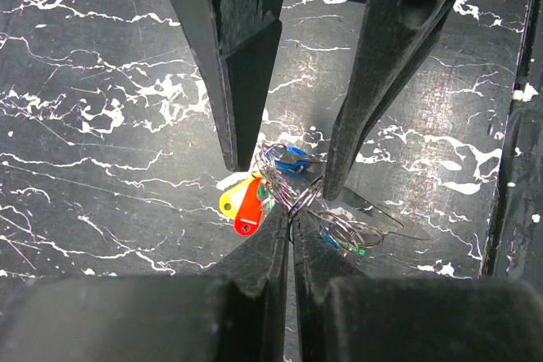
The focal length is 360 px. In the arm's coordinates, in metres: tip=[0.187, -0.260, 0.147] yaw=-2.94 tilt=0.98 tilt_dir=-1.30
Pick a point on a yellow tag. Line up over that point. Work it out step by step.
Yellow tag: at (233, 196)
Spot straight below the gripper: (309, 207)
Error right in the image: about -0.058 m
Error up in the image: about 0.009 m
Image right, in the arm's axes = (cos(yaw), sin(yaw)) = (cos(-2.94), sin(-2.94)) = (-0.980, -0.200)
Image up, in the arm's axes = (-sin(yaw), cos(yaw)) = (0.200, -0.980)
Move = error right * image right + error up * image up = -0.058 * (-0.980, -0.200) + 0.009 * (0.200, -0.980) = (0.059, 0.003) m
Goal = tip + move = (0.187, -0.260) + (0.059, 0.003) = (0.246, -0.257) m
Length of the move = sqrt(0.059^2 + 0.003^2) = 0.059 m
Already lined up (within 0.02 m)? 0.059 >= 0.02, so no
